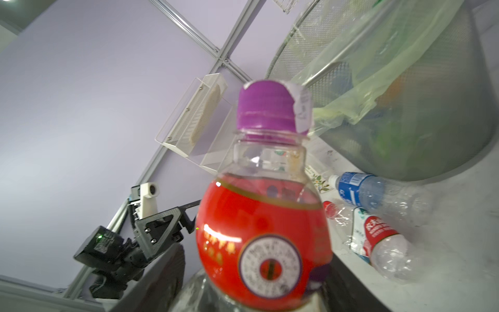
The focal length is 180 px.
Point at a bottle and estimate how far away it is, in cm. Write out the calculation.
Position in the image: (397, 200)
Endpoints: (375, 214), (384, 178)
Size in pixels = √((384 - 375)² + (214 - 178)²) = 37 px
Real size ≈ 5.8 cm
Depth = focal length × real size / size in pixels = 180 × 5.8 / 37 = 28.2 cm
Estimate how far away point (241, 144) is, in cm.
7.0
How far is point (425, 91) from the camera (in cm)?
19.4
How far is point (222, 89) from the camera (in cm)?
71.2
